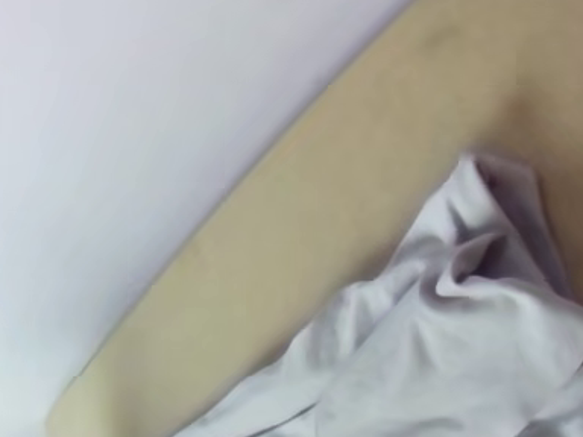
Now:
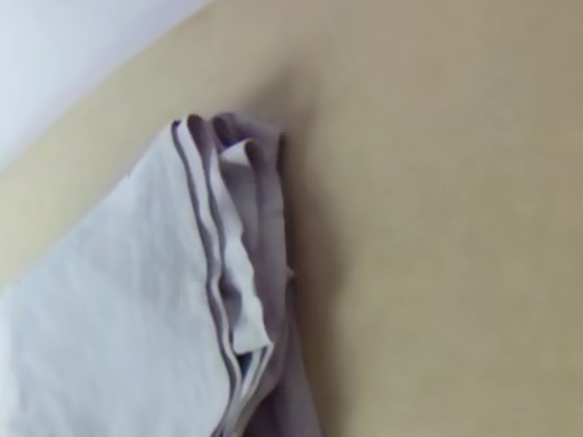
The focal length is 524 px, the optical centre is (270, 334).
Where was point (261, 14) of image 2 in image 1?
[237, 244]
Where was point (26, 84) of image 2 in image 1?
[75, 318]
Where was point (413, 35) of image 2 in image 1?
[345, 255]
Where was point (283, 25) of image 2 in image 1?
[255, 254]
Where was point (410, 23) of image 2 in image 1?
[340, 243]
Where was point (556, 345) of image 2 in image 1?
out of view
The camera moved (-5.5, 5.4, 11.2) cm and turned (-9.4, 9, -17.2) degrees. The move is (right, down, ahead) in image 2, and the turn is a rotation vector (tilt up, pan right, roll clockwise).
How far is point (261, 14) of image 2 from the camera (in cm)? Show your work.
Match in image 1: (237, 244)
Lens distortion: too large to triangulate
Depth by eye ~ 30.6 cm
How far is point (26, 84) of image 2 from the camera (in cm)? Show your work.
Match in image 1: (75, 318)
Lens distortion: too large to triangulate
Depth by eye ~ 44.1 cm
